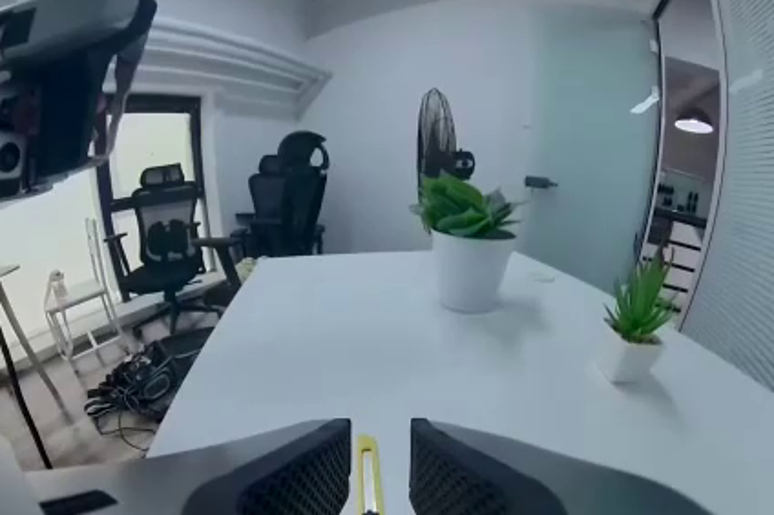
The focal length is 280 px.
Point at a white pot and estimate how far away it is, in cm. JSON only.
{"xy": [471, 265], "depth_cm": 31.2}
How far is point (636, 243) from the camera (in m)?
1.528
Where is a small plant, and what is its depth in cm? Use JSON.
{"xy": [455, 207], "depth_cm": 30.6}
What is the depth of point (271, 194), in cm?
199.6
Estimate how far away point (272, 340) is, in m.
0.297
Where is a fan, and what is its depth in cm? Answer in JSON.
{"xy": [439, 154], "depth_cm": 133.5}
